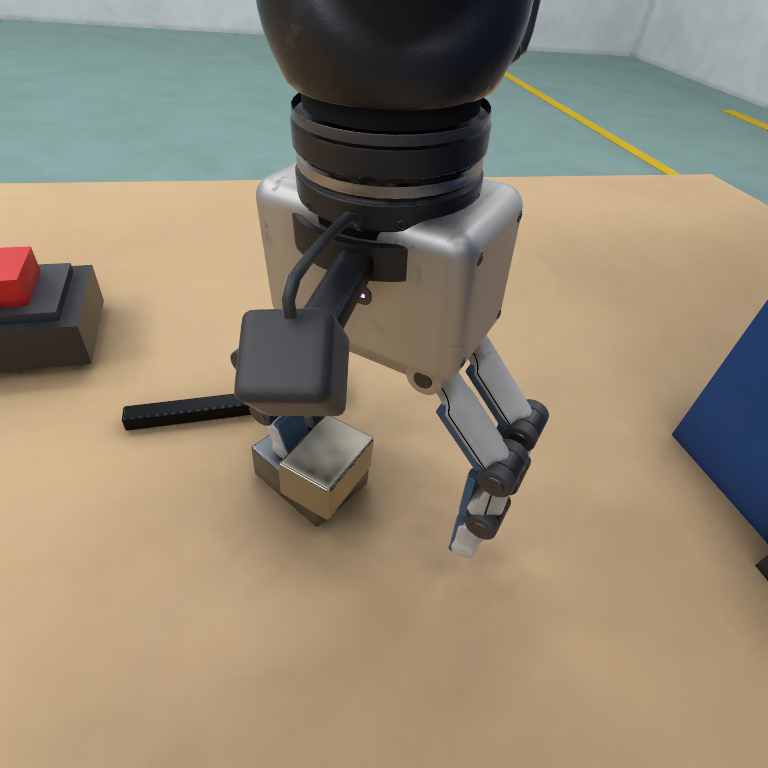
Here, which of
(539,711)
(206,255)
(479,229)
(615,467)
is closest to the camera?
(479,229)

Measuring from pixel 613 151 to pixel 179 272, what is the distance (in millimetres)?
3680

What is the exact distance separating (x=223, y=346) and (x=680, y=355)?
0.388 meters

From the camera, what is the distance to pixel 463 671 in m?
0.244

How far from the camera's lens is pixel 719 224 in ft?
2.213

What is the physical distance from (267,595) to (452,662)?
97 mm

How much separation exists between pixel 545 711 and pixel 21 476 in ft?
1.009

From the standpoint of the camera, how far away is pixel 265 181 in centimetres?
17.8

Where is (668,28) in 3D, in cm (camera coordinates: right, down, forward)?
(316.6, -395.6, 571.7)

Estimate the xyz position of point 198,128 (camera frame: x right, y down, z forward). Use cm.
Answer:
(-107.3, -147.8, 297.3)

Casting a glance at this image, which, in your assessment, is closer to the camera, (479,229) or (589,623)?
(479,229)

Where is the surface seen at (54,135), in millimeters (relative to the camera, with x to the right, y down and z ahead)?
(-1726, -1301, 2691)

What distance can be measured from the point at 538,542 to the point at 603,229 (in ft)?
1.536

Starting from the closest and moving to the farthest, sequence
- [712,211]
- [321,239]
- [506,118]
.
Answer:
[321,239]
[712,211]
[506,118]

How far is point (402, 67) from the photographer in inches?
4.96

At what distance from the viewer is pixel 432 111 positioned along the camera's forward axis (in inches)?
5.50

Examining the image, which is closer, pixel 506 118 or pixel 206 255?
pixel 206 255

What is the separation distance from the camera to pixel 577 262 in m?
0.559

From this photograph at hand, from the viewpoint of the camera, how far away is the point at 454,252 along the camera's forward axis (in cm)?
15.2

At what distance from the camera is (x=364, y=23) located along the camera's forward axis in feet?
0.399

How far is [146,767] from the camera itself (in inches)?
8.14

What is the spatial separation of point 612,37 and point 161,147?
19.088ft

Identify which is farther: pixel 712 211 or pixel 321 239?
pixel 712 211
